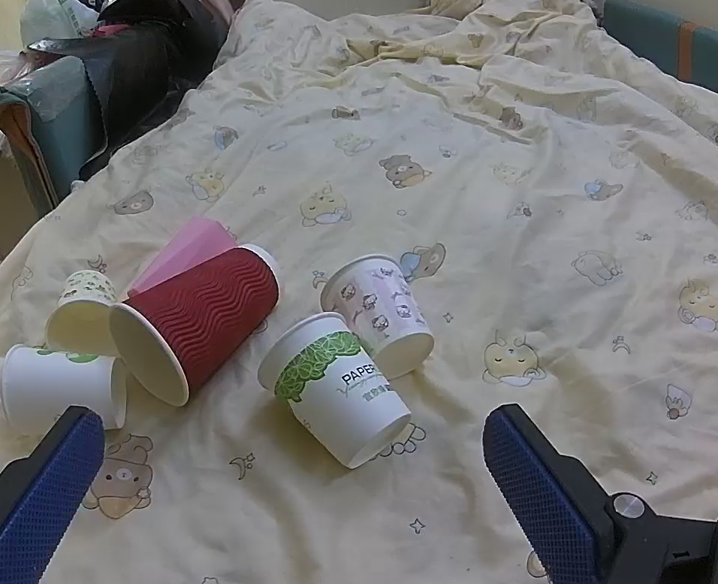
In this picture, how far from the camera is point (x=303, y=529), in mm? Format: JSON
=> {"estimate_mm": 241}
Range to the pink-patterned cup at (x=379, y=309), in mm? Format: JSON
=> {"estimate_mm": 317}
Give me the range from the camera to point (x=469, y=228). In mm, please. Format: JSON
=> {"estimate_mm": 449}
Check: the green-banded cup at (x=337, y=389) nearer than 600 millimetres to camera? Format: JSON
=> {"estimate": true}
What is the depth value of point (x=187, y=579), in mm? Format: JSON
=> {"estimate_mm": 208}
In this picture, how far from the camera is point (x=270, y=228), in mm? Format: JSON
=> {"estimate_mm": 477}
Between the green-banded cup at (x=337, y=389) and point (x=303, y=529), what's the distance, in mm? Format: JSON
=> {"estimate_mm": 85}
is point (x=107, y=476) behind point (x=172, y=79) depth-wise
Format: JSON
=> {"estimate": false}
